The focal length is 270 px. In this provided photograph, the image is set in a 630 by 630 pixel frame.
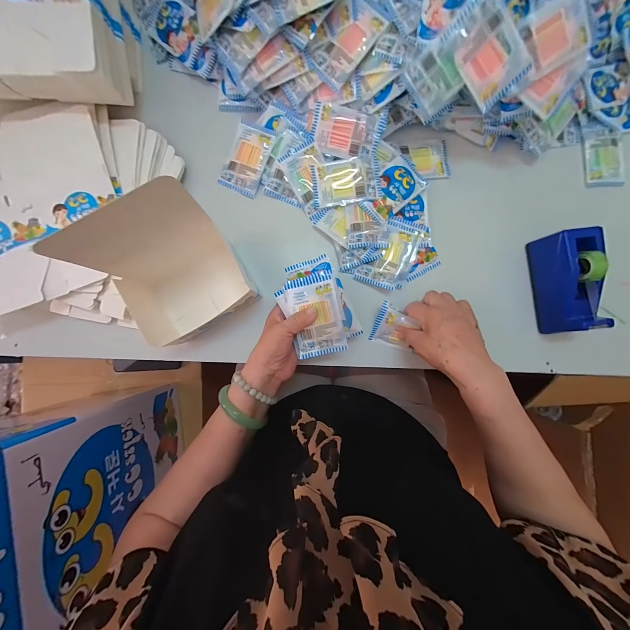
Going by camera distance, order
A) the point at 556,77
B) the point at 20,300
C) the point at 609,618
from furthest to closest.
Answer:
the point at 20,300 → the point at 556,77 → the point at 609,618

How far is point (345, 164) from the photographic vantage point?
406 millimetres

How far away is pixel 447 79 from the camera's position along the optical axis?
1.129 ft

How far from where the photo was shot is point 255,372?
0.342m

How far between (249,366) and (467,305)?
0.312 m

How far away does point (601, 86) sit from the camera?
1.404 ft

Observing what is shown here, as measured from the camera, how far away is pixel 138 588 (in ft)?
0.738

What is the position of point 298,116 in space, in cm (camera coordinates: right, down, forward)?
(-2.4, -30.3, 40.5)

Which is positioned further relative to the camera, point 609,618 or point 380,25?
point 380,25

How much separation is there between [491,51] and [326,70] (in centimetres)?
20.7

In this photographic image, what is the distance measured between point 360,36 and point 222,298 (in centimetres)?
40.6

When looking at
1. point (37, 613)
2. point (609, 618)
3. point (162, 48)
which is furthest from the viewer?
point (162, 48)

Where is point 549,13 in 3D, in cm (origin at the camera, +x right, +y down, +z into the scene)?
(27.4, -35.3, 31.2)

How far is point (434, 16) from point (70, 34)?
0.444 metres

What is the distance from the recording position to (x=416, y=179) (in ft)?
1.349

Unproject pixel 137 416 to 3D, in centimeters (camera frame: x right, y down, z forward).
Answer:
(-32.8, 18.9, 49.3)

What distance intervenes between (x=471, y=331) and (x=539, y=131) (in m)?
0.346

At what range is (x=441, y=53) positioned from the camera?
33.0 centimetres

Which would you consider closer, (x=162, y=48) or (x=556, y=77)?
(x=556, y=77)

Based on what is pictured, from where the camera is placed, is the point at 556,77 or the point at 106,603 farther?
the point at 556,77

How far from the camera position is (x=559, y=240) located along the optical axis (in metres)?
0.381

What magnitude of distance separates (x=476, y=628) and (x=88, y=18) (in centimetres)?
68.0

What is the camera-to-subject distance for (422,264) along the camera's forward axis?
427 mm
